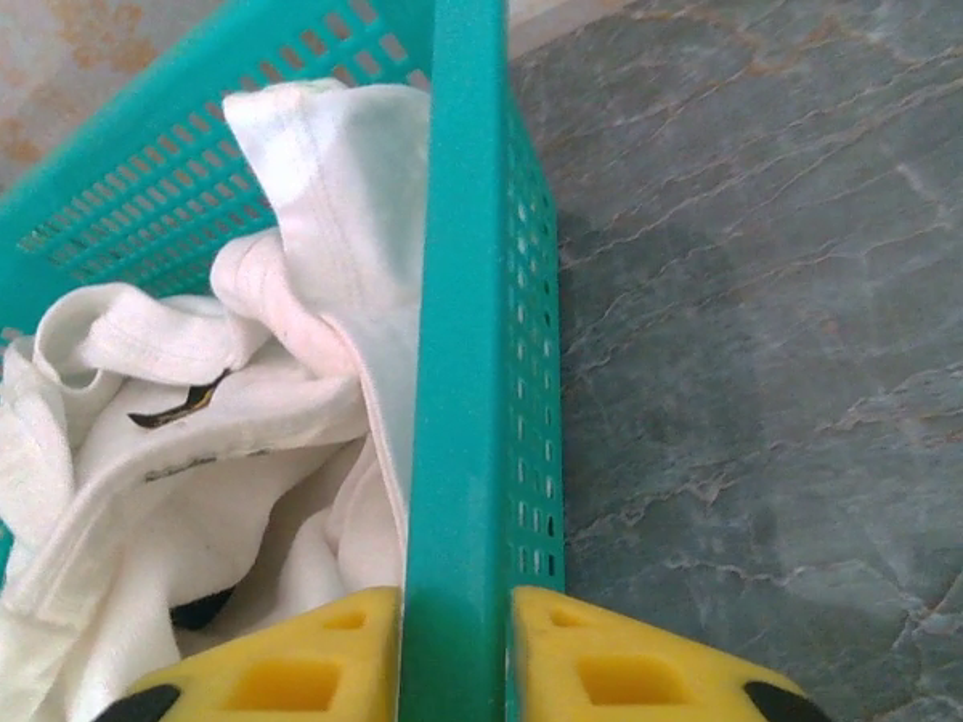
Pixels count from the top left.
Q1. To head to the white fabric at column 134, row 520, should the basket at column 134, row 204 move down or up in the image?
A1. Down

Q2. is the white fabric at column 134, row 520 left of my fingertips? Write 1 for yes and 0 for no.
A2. 1

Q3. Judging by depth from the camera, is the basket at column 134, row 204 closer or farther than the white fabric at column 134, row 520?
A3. Farther

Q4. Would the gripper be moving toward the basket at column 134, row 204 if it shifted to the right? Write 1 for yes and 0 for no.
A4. 0

